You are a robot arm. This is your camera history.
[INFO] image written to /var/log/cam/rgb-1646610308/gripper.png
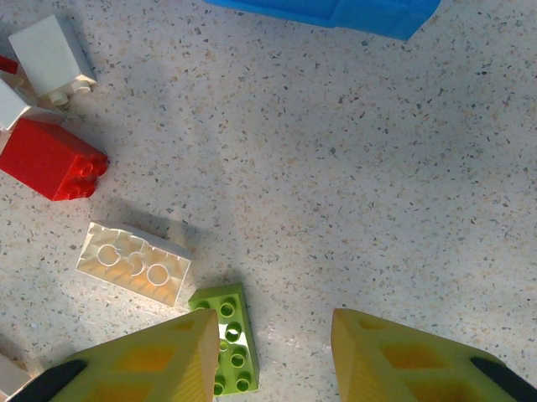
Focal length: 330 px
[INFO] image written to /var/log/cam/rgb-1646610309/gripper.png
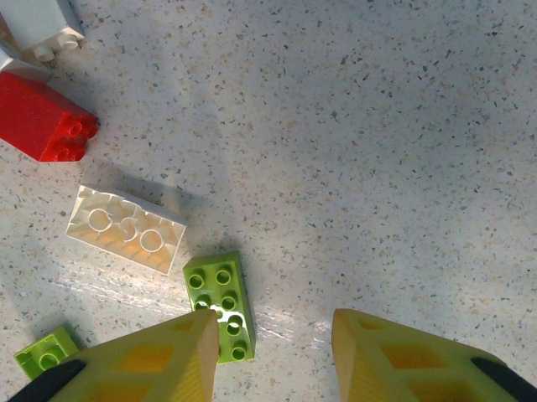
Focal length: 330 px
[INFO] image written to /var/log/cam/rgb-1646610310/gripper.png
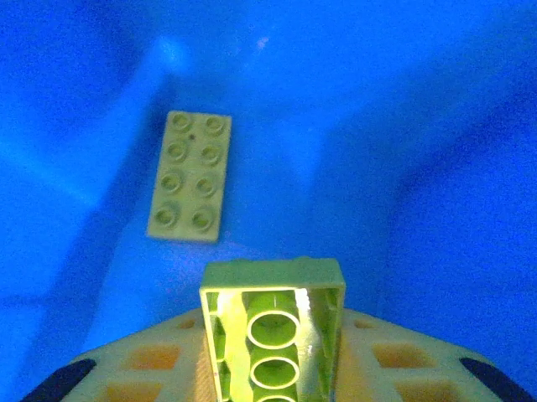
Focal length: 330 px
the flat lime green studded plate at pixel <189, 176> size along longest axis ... 6.4 centimetres
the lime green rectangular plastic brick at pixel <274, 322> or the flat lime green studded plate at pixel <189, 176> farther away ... the flat lime green studded plate
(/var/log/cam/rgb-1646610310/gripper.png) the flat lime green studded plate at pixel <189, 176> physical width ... 3.2 centimetres
